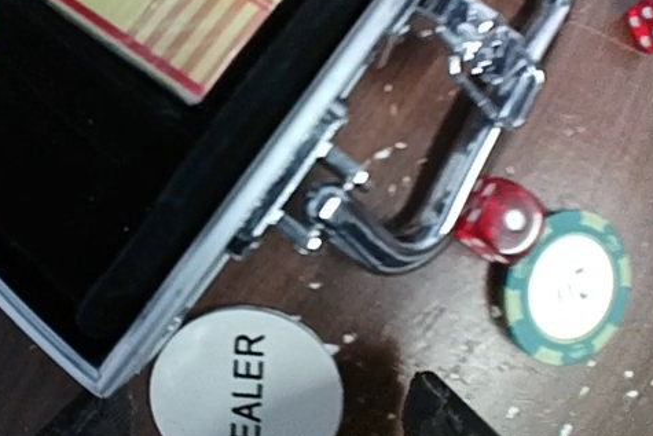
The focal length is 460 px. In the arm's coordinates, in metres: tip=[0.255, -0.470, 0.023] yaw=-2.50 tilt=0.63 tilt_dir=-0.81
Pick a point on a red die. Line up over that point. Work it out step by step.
Red die: at (502, 218)
Spot straight below the gripper: (270, 388)
Error right in the picture ~ 0.051 m
Error up in the picture ~ 0.040 m
Picture right, in the arm's axes = (cos(yaw), sin(yaw)) = (cos(-2.50), sin(-2.50)) = (-0.801, -0.598)
Picture up, in the arm's axes = (-sin(yaw), cos(yaw)) = (0.598, -0.801)
Move = error right * picture right + error up * picture up = 0.051 * (-0.801, -0.598) + 0.040 * (0.598, -0.801) = (-0.017, -0.063) m
Target = tip + move = (0.255, -0.470) + (-0.017, -0.063) = (0.238, -0.533) m
Length of the move = sqrt((-0.017)**2 + (-0.063)**2) = 0.065 m
Lined up before the move (within 0.02 m)? 0.065 >= 0.02, so no
